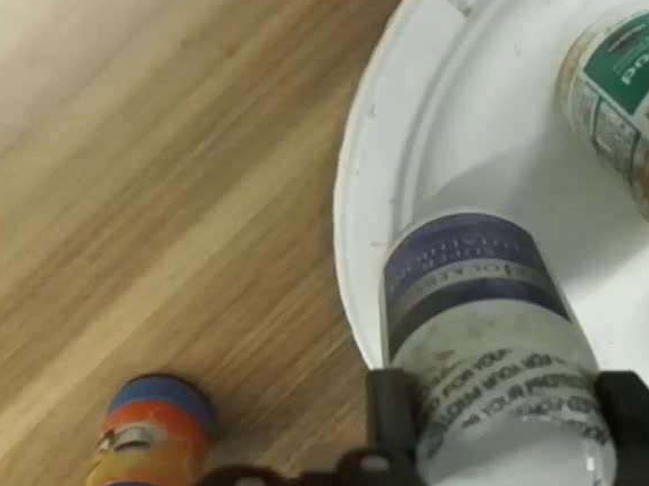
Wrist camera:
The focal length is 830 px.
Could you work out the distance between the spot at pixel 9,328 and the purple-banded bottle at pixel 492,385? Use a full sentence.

Taking depth into account, the spot at pixel 9,328 and the purple-banded bottle at pixel 492,385 are 165 mm apart.

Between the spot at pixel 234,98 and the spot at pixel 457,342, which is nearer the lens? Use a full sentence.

Between the spot at pixel 457,342 and the spot at pixel 234,98, the lens is nearest to the spot at pixel 457,342.

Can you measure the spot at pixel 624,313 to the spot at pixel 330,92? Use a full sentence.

distance from the spot at pixel 624,313 to the spot at pixel 330,92 is roughly 114 mm

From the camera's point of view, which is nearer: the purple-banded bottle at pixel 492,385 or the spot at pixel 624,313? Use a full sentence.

Depth-wise, of the purple-banded bottle at pixel 492,385 and the spot at pixel 624,313, the nearer is the purple-banded bottle at pixel 492,385.

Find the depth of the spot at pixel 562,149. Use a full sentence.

The scene depth at the spot at pixel 562,149 is 229 mm.

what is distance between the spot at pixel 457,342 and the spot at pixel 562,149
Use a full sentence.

The Euclidean distance from the spot at pixel 457,342 to the spot at pixel 562,149 measures 89 mm.

